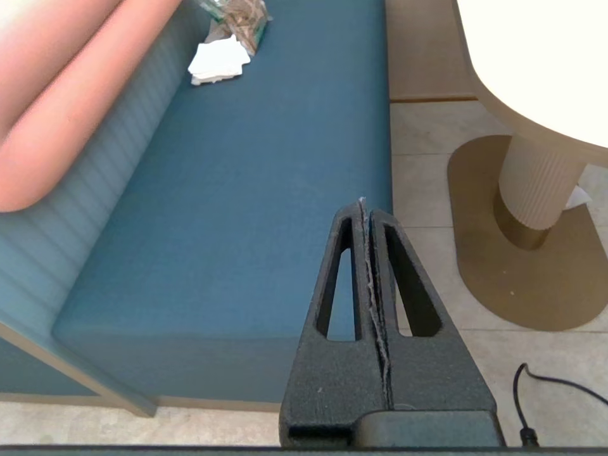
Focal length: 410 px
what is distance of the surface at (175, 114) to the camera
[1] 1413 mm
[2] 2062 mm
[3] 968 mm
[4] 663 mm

3

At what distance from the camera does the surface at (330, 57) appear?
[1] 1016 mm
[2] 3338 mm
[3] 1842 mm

1

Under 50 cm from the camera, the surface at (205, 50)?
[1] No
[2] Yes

1

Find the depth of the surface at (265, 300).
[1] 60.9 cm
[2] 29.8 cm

1

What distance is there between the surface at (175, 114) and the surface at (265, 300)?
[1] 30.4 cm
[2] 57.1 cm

2

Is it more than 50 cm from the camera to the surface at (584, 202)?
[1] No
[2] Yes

2

